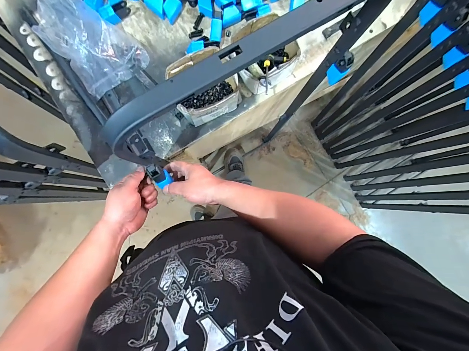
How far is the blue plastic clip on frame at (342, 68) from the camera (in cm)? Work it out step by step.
Edges: (327, 80), (354, 56)
Physical size ≈ 8.7 cm
Apparent size = √((354 − 327)² + (80 − 56)²) = 36 px
Focal length ≈ 220 px
Depth = focal length × physical size / apparent size = 220 × 8.7 / 36 = 53.2 cm
